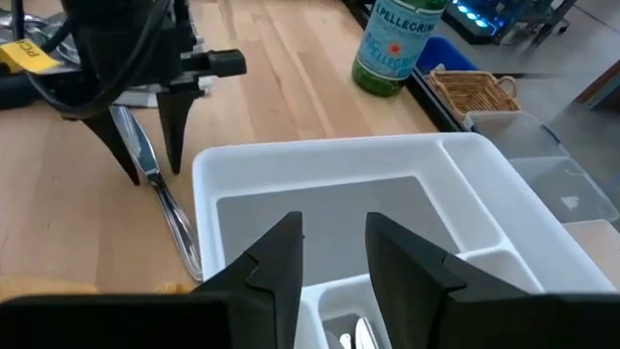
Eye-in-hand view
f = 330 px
**Question:** The spot at pixel (459, 35): less than 5 meters from camera? (Y/N)
**Answer:** Y

**Question:** Tell which is farther away: the spot at pixel (547, 24) or the spot at pixel (273, 214).
**Answer:** The spot at pixel (547, 24)

**Question:** which is deeper the spot at pixel (479, 192) or the spot at pixel (463, 11)
**Answer:** The spot at pixel (463, 11)

